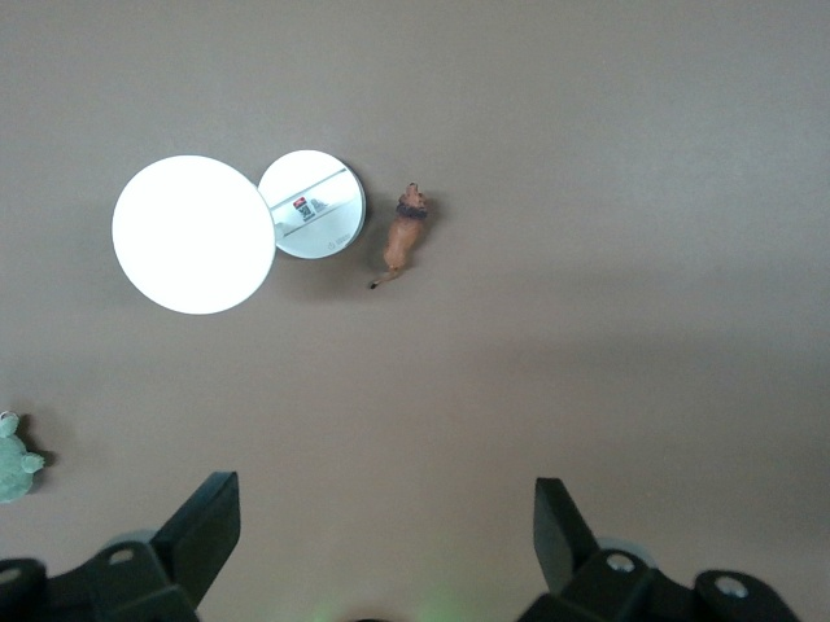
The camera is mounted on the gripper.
EE-frame vertical error the tiny reddish-brown lion statue = Up by 125 mm.
jaw tips to the tiny reddish-brown lion statue forward along the tool axis = 376 mm.
